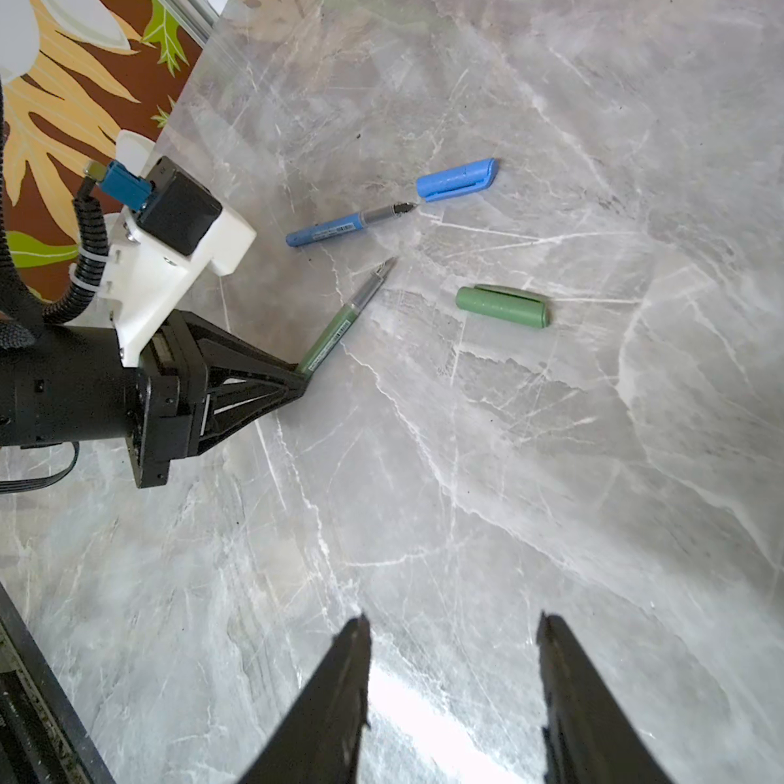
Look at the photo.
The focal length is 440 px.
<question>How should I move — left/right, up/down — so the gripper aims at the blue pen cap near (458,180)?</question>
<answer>Right 5 mm, up 74 mm.</answer>
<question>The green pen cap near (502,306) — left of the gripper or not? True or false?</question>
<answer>False.</answer>
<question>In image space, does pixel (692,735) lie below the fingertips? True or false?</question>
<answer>True.</answer>
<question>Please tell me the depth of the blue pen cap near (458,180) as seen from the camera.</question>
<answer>Approximately 297 mm.</answer>
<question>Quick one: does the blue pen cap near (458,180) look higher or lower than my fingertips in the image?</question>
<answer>Higher.</answer>
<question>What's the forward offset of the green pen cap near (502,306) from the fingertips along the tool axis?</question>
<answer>Approximately 183 mm.</answer>
